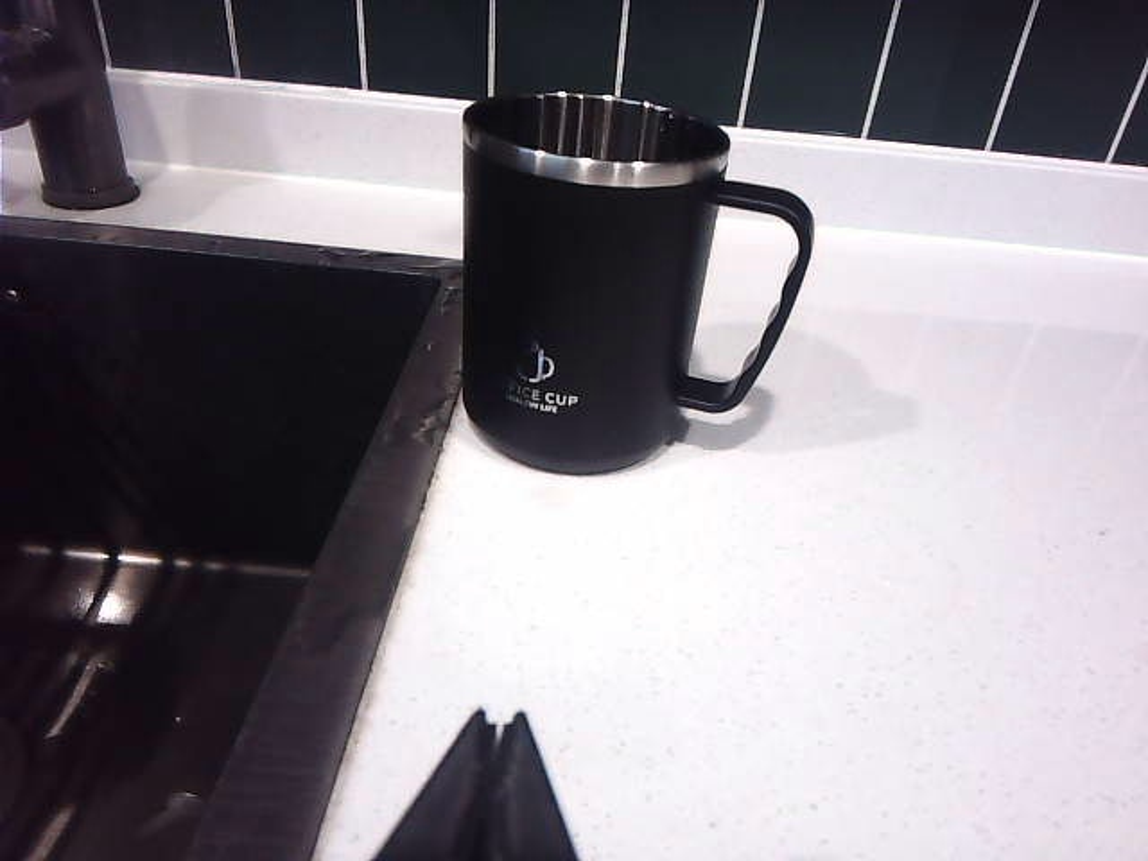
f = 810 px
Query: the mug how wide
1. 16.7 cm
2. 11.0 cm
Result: 2
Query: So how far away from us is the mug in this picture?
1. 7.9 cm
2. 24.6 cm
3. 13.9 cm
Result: 2
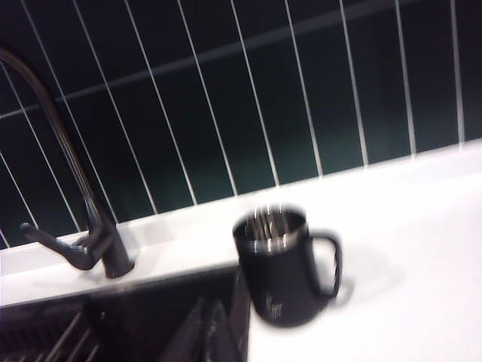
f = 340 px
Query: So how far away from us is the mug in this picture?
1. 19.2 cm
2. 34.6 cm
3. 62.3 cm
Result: 2
